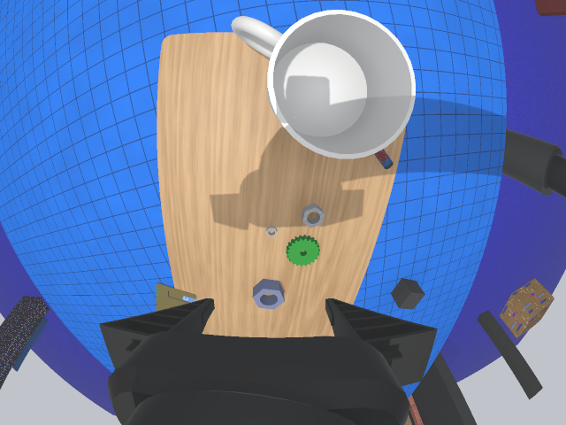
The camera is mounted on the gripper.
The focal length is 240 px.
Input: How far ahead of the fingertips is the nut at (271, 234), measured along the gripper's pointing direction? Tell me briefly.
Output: Roughly 4.2 inches ahead of the tips.
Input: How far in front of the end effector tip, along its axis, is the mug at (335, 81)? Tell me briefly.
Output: 2.2 inches in the pointing direction.
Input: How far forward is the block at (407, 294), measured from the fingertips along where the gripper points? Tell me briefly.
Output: Still 5.1 inches.
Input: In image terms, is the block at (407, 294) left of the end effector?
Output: No
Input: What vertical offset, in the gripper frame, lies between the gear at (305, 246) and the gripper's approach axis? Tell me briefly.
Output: Looks like 0.5 inches up.
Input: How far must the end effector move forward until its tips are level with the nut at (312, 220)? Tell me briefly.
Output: 4.0 inches in the pointing direction.
